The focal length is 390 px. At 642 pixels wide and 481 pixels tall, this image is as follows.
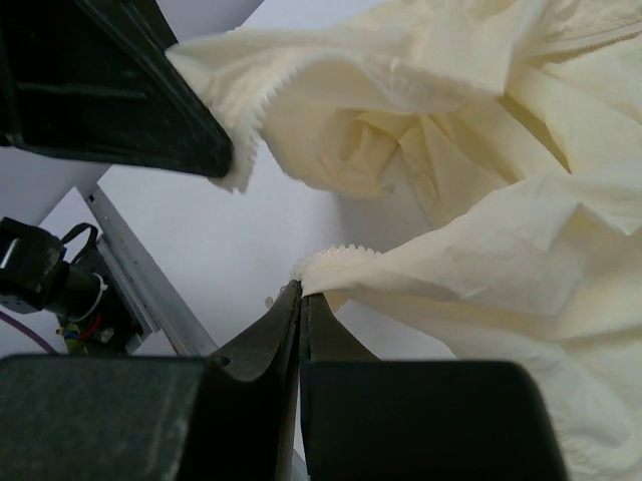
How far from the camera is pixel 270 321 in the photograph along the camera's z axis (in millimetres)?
101

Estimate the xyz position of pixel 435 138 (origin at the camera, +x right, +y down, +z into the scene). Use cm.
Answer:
(9.5, -9.0, 32.7)

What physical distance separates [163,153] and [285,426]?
11.6 centimetres

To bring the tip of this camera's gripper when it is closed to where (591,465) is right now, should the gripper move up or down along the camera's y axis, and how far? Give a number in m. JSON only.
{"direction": "down", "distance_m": 0.112}

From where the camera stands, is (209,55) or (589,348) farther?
(589,348)

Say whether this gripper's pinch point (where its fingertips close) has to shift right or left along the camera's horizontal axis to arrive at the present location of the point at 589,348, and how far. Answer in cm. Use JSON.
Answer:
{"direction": "right", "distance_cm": 16.9}

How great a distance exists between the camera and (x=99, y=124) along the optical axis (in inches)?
5.83

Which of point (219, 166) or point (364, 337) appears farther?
point (364, 337)

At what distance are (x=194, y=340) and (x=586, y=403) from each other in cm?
34.6

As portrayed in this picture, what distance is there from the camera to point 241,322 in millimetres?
397

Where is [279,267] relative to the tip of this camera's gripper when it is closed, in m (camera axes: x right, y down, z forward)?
(-0.037, 0.005, 0.259)

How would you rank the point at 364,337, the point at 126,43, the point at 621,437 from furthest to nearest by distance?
the point at 364,337
the point at 621,437
the point at 126,43

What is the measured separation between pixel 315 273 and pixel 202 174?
5.5 cm

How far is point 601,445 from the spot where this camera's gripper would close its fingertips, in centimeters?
21.1

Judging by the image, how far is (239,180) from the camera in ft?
0.471

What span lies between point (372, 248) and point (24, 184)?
647 mm

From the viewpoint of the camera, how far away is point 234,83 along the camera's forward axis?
14.1 centimetres

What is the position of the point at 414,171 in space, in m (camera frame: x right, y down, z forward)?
(0.085, -0.068, 0.360)

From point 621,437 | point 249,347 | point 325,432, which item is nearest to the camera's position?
point 325,432

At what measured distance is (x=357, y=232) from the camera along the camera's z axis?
0.381 metres

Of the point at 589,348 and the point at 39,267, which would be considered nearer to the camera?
the point at 589,348

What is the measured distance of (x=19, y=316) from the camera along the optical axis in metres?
0.593

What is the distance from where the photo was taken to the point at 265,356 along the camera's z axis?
0.078 metres

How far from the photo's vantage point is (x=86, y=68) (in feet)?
0.461

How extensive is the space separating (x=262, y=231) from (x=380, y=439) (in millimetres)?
421

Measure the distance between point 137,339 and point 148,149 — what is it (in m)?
0.373

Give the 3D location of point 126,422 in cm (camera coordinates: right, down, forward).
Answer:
(-1.5, 1.4, 3.0)
